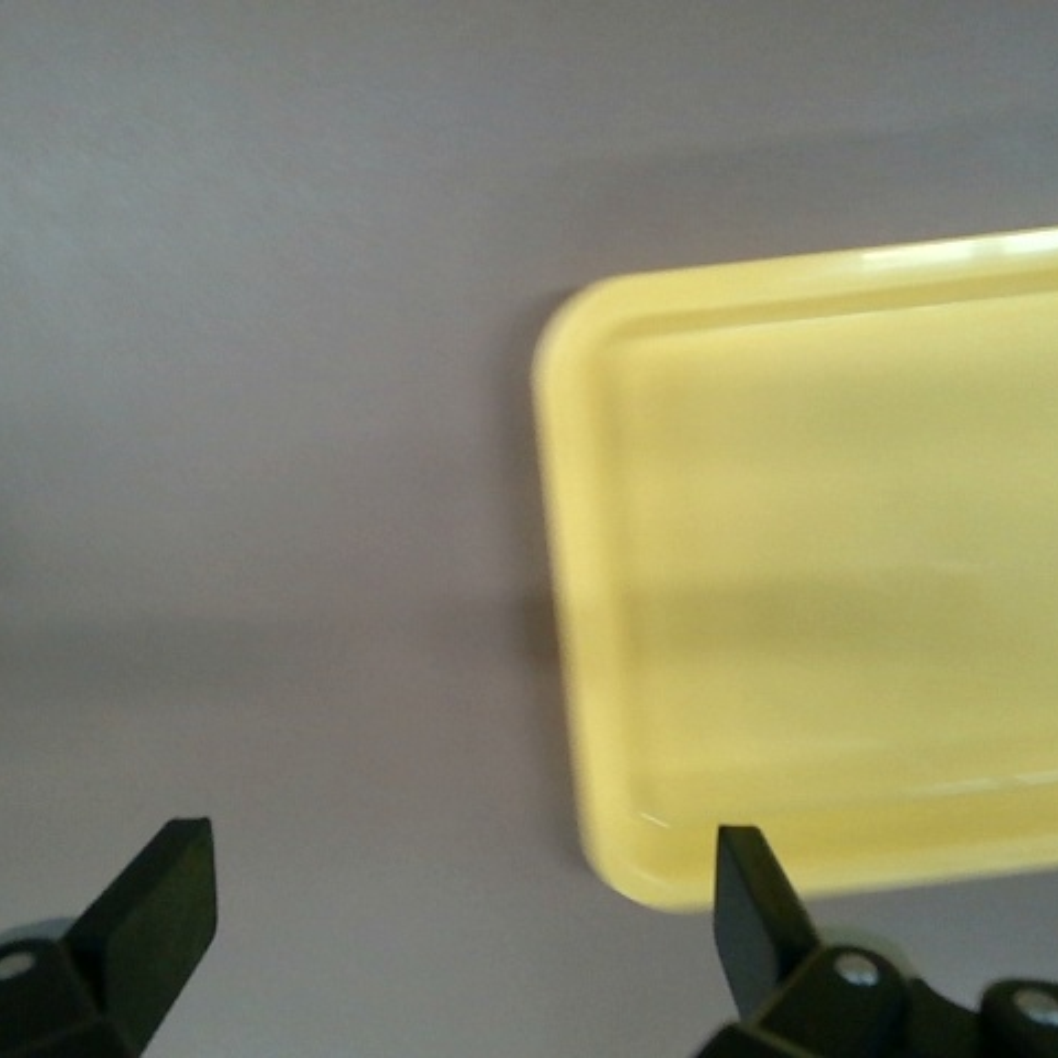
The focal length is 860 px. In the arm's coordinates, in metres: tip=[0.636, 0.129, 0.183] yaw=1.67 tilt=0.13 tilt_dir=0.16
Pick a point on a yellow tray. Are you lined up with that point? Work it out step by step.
Yellow tray: at (889, 505)
Going straight down, the gripper lands at: (494, 566)
Offset right in the image ≈ 0.160 m
Offset up in the image ≈ 0.022 m
Image right, in the arm's axes = (cos(yaw), sin(yaw)) = (cos(1.67), sin(1.67)) = (-0.099, 0.995)
Image up, in the arm's axes = (-sin(yaw), cos(yaw)) = (-0.995, -0.099)
Move = offset right × image right + offset up × image up = 0.160 × (-0.099, 0.995) + 0.022 × (-0.995, -0.099) = (-0.038, 0.157) m
Goal = tip + move = (0.636, 0.129) + (-0.038, 0.157) = (0.598, 0.286) m
Distance to move = √((-0.038)² + 0.157²) = 0.162 m
Lined up (within 0.02 m)? 0.162 ≥ 0.02, so no
